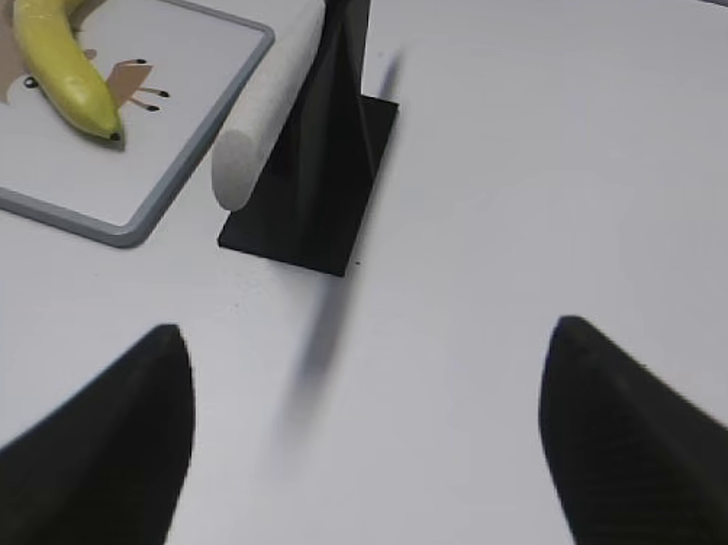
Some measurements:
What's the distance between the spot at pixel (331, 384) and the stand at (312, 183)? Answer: Around 4.5 in.
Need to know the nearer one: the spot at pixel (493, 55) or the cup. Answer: I don't see any cup in this image.
